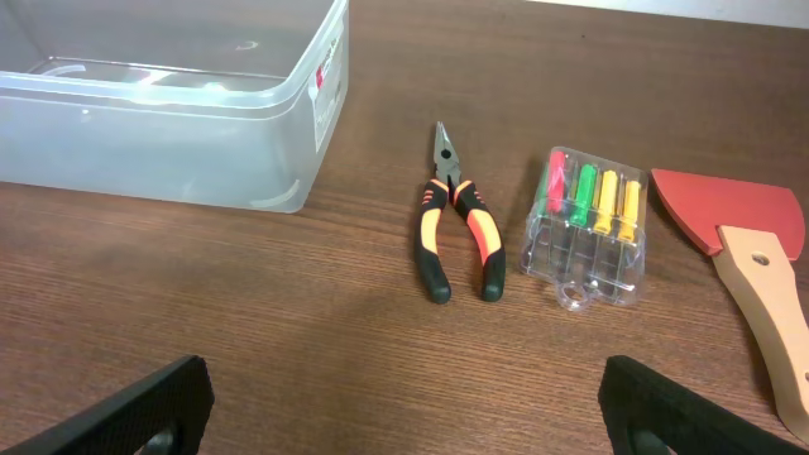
If a hook dragged the container at pixel x=585, y=235 horizontally until it reached the nearer side edge of the picture, would it move right or left?
(A) left
(B) right
Answer: (B)
In a 1x2 grid whose cells are indexed by decreasing x, which cell contains the wooden handle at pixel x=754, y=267, column 1 or column 0?
(A) column 1
(B) column 0
Answer: (B)
